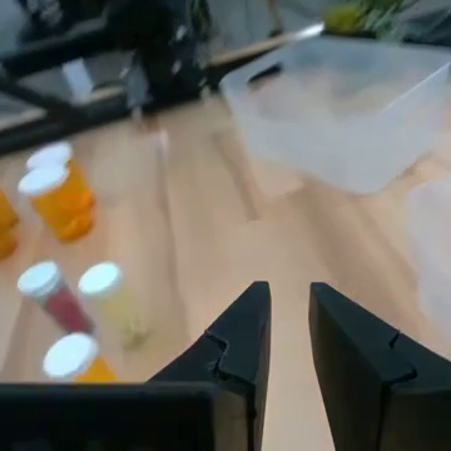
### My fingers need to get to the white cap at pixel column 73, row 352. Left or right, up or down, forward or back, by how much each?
4.2 inches to the left, then 3.3 inches down, then 3.3 inches forward.

